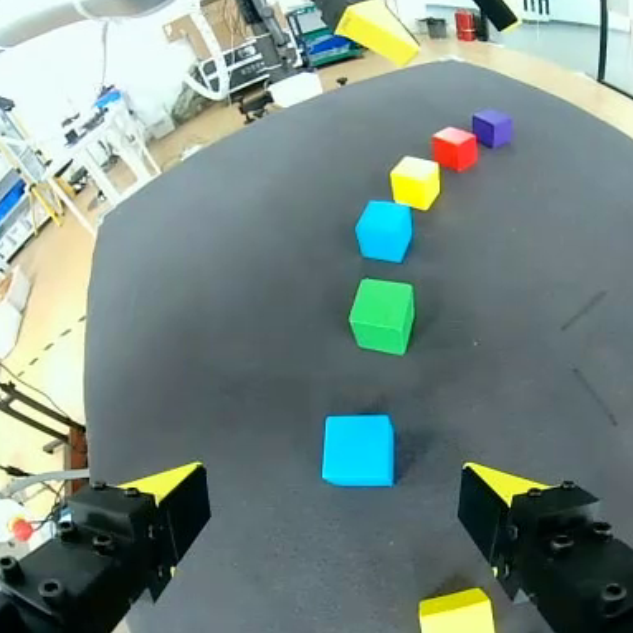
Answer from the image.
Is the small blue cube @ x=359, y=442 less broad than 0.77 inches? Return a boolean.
False
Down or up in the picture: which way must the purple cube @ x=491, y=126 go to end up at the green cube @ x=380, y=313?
down
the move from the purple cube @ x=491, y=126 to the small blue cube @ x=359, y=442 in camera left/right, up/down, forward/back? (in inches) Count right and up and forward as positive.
[-5.4, -10.2, -4.6]
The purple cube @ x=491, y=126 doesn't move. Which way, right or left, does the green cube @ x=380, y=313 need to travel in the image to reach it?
right
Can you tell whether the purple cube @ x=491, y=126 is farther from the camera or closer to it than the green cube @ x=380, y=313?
farther
